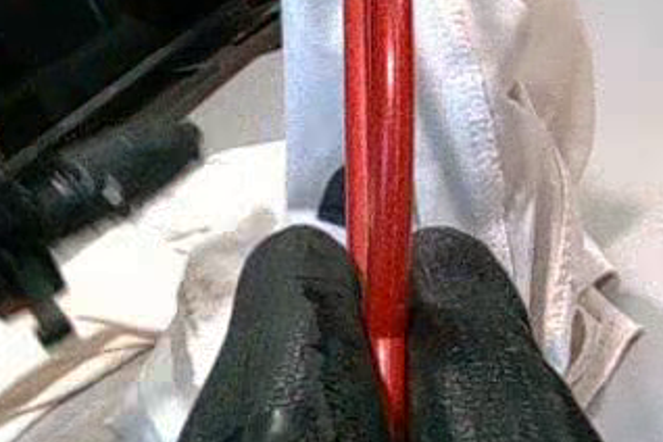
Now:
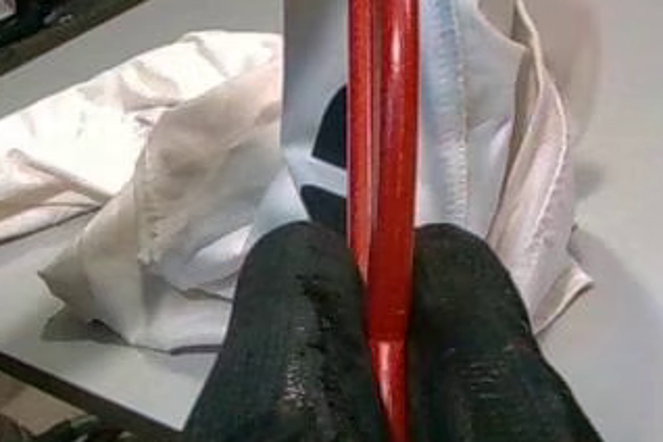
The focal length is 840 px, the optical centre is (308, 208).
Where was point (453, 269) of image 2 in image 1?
on the gripper
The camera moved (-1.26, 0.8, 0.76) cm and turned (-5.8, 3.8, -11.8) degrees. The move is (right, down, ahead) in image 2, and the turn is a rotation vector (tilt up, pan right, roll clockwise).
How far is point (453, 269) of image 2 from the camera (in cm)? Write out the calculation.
Same point in image 1: it moves with the camera, so can't triangulate
Depth: about 8.2 cm
